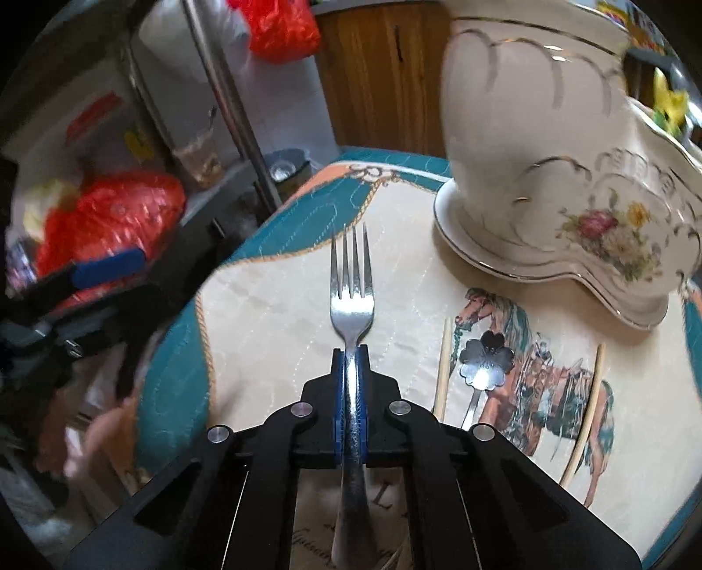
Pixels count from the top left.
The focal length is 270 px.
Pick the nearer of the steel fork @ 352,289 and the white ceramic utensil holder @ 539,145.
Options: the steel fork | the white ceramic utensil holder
the white ceramic utensil holder
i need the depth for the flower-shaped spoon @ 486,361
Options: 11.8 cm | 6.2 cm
11.8 cm
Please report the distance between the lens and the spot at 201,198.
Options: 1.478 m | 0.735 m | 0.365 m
0.365 m
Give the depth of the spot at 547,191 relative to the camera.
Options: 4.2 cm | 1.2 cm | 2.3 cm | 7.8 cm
7.8 cm
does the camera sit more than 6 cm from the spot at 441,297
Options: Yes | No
Yes
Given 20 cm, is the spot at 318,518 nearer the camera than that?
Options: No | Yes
Yes
